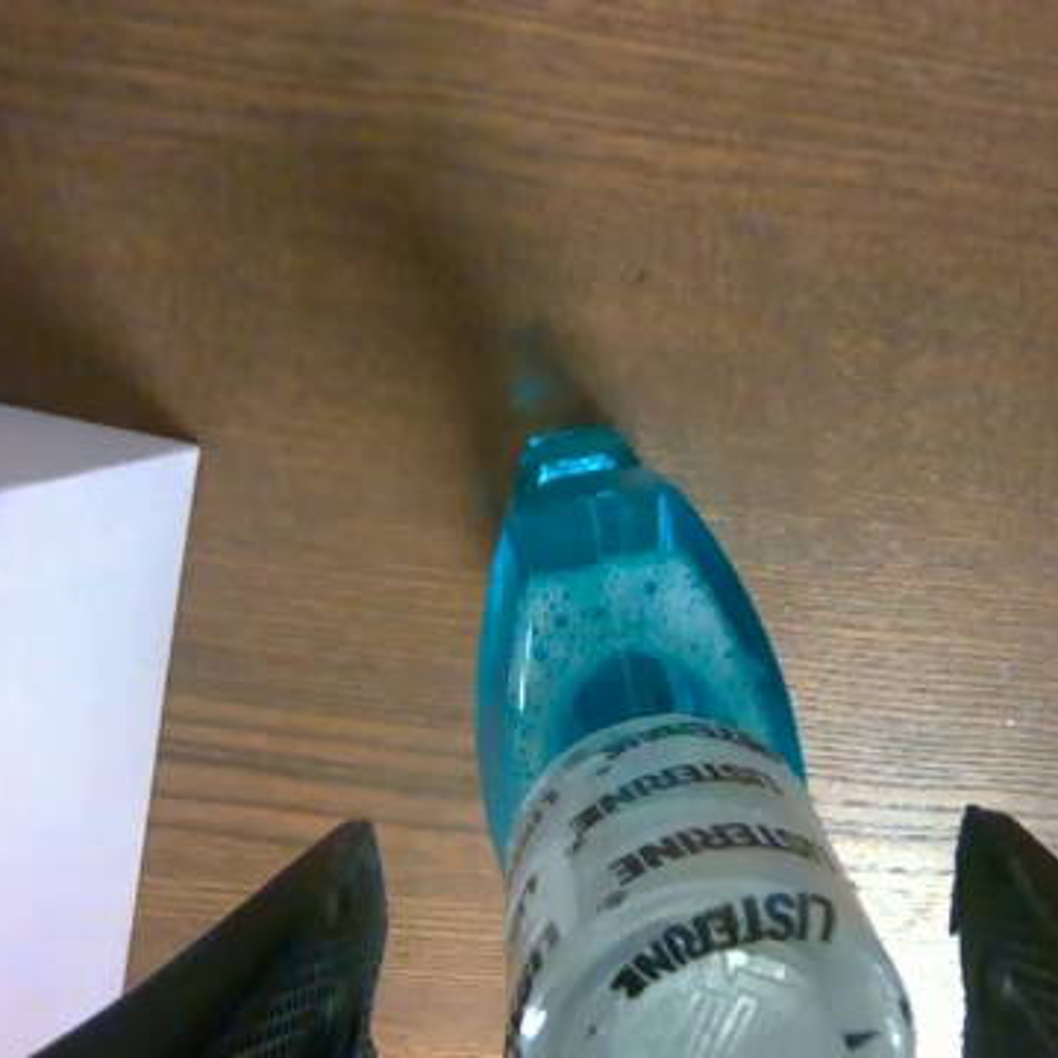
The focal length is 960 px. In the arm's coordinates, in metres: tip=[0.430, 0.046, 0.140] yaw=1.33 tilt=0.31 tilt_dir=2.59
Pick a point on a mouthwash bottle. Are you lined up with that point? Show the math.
Mouthwash bottle: at (692, 944)
Going straight down, the gripper lands at: (582, 584)
Offset right in the picture ≈ 0.002 m
Offset up in the picture ≈ 0.010 m (measured in the arm's xy plane; from this camera angle, the point appears below the landing spot)
Picture right, in the arm's axes = (cos(yaw), sin(yaw)) = (cos(1.33), sin(1.33)) = (0.238, 0.971)
Picture up, in the arm's axes = (-sin(yaw), cos(yaw)) = (-0.971, 0.238)
Move = offset right × picture right + offset up × picture up = 0.002 × (0.238, 0.971) + 0.010 × (-0.971, 0.238) = (-0.009, 0.004) m
Goal = tip + move = (0.430, 0.046) + (-0.009, 0.004) = (0.421, 0.050) m
Length of the move = √((-0.009)² + 0.004²) = 0.010 m
Lined up (within 0.02 m)? 0.010 < 0.02, so yes
